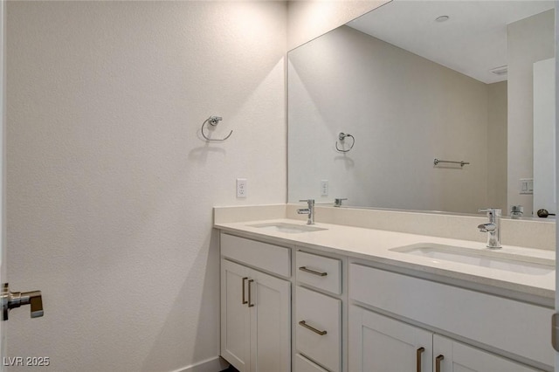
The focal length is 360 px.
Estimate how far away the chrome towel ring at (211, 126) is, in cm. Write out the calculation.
Edge pixels: (200, 130), (233, 130)
Real size ≈ 18.1 cm
Size in the image = 233 - 200 = 33 px
Depth = focal length · real size / size in the image = 360 · 18.1 / 33 = 197.5 cm
